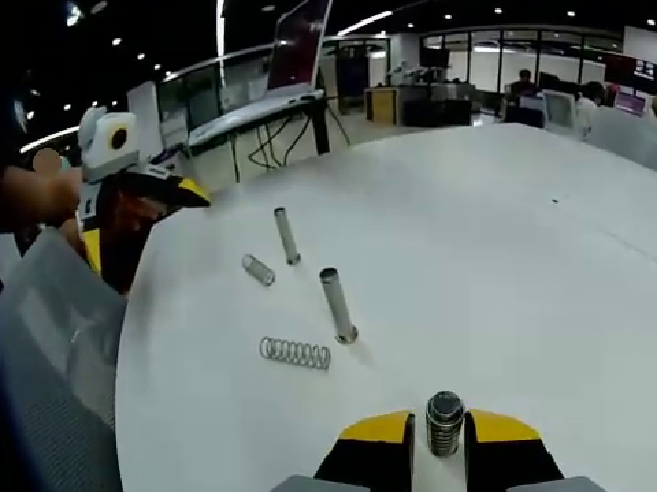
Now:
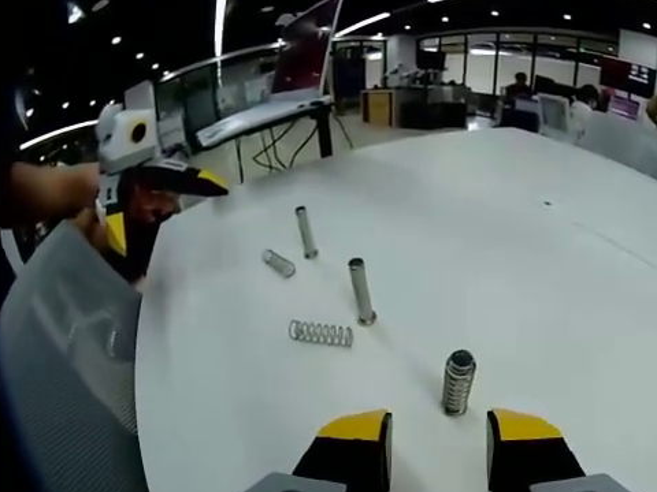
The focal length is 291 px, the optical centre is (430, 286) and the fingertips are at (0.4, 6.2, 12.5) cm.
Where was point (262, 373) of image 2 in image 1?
[234, 395]
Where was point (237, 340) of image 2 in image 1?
[212, 356]
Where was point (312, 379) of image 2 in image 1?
[288, 401]
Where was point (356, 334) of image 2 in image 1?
[334, 353]
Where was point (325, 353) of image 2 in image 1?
[300, 375]
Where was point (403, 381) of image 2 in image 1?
[386, 403]
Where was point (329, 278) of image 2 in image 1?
[310, 286]
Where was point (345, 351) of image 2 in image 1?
[321, 374]
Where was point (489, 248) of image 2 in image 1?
[489, 251]
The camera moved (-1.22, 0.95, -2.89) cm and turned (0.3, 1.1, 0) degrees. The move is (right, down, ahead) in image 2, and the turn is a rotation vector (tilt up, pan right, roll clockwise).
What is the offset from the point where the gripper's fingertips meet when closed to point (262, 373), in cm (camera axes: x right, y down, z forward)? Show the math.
In image 1: (234, 395)
Lens distortion: too large to triangulate
Depth: about 18.6 cm
Right of the camera: about -12.7 cm
Down from the camera: about 6.6 cm
Offset = (right, down, depth) - fingertips = (-12.7, 6.6, 18.6) - (0.4, 6.2, 12.5) = (-13.1, 0.4, 6.1) cm
Would closing now pinch that exact spot? no
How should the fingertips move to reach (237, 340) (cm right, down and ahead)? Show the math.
In image 1: (212, 356)
Lens distortion: too large to triangulate
Depth: about 20.7 cm
Right of the camera: about -16.6 cm
Down from the camera: about 4.7 cm
Offset = (right, down, depth) - fingertips = (-16.6, 4.7, 20.7) - (0.4, 6.2, 12.5) = (-17.0, -1.5, 8.2) cm
Would closing now pinch that exact spot? no
